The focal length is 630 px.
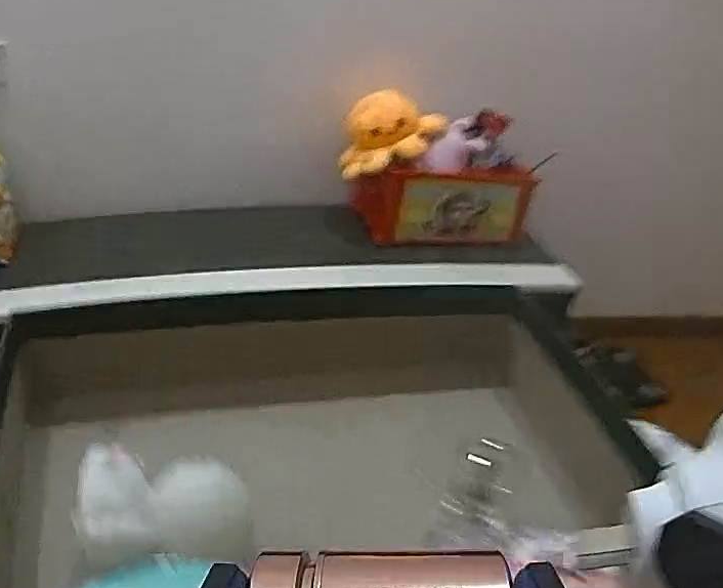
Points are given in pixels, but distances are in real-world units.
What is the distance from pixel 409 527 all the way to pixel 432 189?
3.187 ft

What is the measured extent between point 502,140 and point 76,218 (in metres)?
0.934

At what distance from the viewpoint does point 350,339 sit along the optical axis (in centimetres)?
33.2

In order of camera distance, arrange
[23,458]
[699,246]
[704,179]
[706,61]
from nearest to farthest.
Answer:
[23,458] < [706,61] < [704,179] < [699,246]

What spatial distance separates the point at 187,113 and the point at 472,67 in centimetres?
59.2

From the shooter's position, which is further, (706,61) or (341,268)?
(706,61)

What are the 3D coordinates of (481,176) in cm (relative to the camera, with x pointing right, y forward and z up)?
(22.8, 119.4, 23.1)

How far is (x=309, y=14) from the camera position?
1.142 m

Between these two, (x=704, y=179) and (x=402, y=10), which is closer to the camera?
(x=402, y=10)

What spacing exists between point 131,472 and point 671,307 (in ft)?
6.455

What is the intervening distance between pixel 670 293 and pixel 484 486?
5.846ft

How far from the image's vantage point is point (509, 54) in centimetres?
129.2

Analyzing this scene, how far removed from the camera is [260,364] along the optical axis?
1.048 ft

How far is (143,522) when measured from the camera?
19.1 centimetres

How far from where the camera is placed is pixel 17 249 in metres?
1.067

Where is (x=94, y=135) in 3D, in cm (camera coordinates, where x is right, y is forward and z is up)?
(-51.4, 113.5, 32.7)

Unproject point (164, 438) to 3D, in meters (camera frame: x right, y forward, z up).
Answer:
(-0.095, 0.286, -0.067)

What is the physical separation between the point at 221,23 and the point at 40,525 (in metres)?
1.075

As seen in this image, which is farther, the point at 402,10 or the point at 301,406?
the point at 402,10

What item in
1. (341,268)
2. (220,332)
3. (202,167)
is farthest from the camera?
(202,167)

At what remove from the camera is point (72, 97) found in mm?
1082

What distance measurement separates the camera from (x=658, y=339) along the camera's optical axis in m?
1.879

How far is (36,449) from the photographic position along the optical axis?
26.7cm
